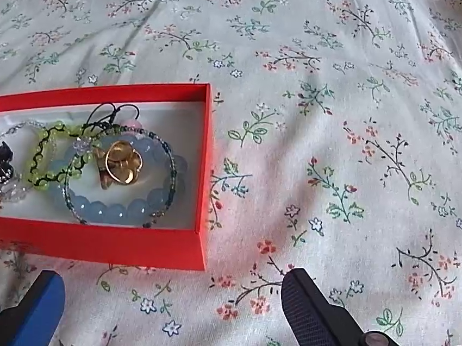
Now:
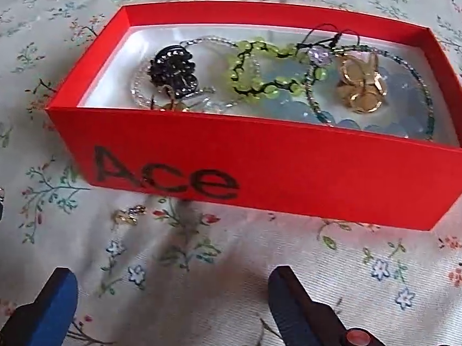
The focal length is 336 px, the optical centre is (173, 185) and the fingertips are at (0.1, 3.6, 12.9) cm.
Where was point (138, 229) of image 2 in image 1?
out of view
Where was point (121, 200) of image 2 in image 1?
out of view
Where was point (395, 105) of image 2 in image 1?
[154, 174]
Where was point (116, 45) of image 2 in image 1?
out of view
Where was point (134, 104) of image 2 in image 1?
out of view
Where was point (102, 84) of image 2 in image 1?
out of view
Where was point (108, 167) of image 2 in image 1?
out of view
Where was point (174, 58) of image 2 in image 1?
out of view
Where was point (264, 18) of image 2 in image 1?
[65, 100]
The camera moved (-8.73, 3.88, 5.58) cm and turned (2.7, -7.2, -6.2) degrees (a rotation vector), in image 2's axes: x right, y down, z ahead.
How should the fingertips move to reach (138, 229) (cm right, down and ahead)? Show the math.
Same point in image 1: out of view, so can't triangulate
Depth ≈ 16.0 cm
Right of the camera = (x - centre x) * depth / focal length = (138 - 173) * 16.0 / 336 = -1.7 cm
Down from the camera = (y - centre y) * depth / focal length = (229 - 185) * 16.0 / 336 = 2.1 cm
From the fingertips = (right, down, depth) - fingertips = (-1.7, 2.1, 16.0) - (0.1, 3.6, 12.9) = (-1.8, -1.5, 3.1) cm
Between the fingers? no
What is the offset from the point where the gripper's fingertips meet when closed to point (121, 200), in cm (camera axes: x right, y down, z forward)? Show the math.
Same point in image 1: out of view, so can't triangulate
Depth ≈ 17.0 cm
Right of the camera = (x - centre x) * depth / focal length = (121 - 173) * 17.0 / 336 = -2.6 cm
Down from the camera = (y - centre y) * depth / focal length = (200 - 185) * 17.0 / 336 = 0.8 cm
From the fingertips = (right, down, depth) - fingertips = (-2.6, 0.8, 17.0) - (0.1, 3.6, 12.9) = (-2.7, -2.8, 4.1) cm
Between the fingers? no
